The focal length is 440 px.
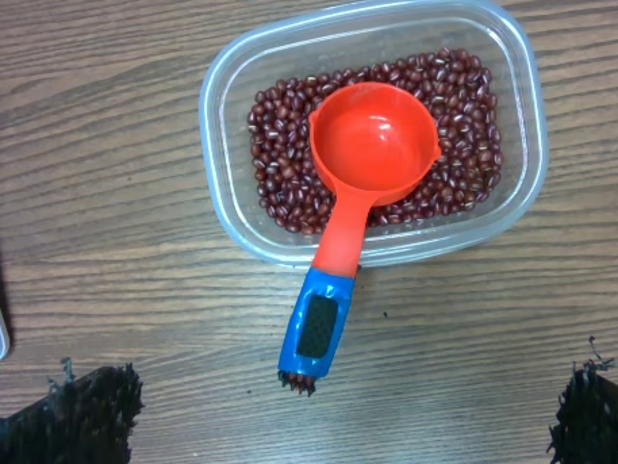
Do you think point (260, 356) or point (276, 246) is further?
point (260, 356)

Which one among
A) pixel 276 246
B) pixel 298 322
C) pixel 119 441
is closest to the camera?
pixel 119 441

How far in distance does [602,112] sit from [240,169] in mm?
218

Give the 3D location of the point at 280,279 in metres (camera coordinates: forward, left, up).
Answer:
(0.286, 0.017, -0.030)

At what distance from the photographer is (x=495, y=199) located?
213mm

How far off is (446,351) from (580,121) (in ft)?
0.539

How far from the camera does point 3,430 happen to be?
67 millimetres

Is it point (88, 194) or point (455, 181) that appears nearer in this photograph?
point (455, 181)

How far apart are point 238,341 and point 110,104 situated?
6.96 inches

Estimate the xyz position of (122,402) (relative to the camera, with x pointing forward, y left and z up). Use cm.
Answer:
(9.1, 3.7, -3.4)

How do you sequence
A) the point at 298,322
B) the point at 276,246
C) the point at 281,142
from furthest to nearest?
the point at 281,142, the point at 276,246, the point at 298,322

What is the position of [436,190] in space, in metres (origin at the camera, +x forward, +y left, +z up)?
(0.234, -0.070, 0.023)

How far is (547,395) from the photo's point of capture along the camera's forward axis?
10.28 inches

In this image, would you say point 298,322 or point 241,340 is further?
point 241,340

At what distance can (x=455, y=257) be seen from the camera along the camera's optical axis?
0.877 feet

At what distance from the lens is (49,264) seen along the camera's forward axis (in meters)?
0.312

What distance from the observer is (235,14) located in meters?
0.285

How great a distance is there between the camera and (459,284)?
0.267 m

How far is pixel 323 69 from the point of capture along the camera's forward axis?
23.7cm

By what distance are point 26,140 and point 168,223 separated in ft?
0.370

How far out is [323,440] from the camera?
11.26 inches

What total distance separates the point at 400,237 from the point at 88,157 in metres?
0.219

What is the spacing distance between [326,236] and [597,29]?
21.4cm
